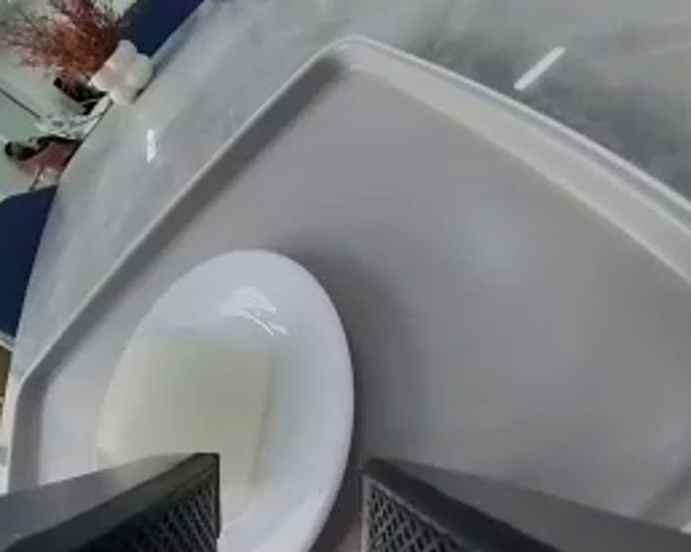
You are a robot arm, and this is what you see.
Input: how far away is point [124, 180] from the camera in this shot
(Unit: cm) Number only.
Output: 41.9
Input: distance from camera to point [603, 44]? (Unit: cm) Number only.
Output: 16.0
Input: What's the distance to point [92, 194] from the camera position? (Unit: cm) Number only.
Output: 48.1
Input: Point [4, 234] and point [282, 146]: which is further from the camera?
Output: point [4, 234]
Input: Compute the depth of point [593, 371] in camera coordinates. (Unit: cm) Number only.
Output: 10.6
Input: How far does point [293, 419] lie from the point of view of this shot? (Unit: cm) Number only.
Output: 14.1
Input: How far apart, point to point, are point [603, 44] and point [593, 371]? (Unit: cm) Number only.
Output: 15.1
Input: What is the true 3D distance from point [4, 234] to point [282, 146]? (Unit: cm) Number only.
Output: 67.7
